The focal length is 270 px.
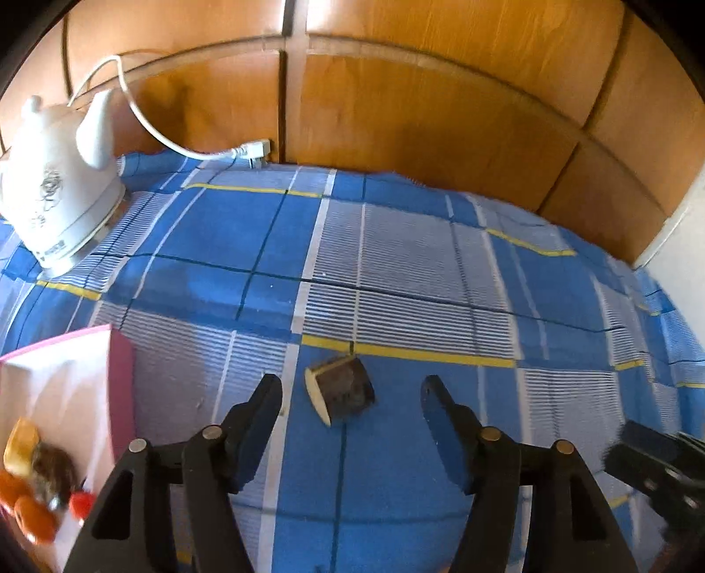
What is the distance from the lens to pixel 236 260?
0.199m

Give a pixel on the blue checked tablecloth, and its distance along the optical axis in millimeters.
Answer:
(396, 265), 221 millimeters

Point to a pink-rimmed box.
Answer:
(112, 375)

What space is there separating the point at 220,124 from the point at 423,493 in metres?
0.420

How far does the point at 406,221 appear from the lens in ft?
0.833

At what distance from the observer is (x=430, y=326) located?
193 millimetres

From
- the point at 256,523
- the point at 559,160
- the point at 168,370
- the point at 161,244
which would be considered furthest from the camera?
the point at 559,160

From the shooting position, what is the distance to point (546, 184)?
11.47 inches

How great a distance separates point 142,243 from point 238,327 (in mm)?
144

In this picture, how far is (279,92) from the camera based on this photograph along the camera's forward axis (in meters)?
0.231

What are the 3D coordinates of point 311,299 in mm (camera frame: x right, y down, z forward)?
(-27, -5, 191)

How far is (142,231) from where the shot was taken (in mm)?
205

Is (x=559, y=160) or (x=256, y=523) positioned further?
(x=559, y=160)

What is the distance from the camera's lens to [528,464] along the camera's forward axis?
6.0 cm

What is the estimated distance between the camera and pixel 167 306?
166mm

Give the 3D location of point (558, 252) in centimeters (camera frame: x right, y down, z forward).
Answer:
(27.4, -7.2, 27.3)

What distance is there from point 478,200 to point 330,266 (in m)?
0.228

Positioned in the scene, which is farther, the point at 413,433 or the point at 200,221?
the point at 200,221

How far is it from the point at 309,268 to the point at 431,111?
0.234 m

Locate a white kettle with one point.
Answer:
(57, 194)
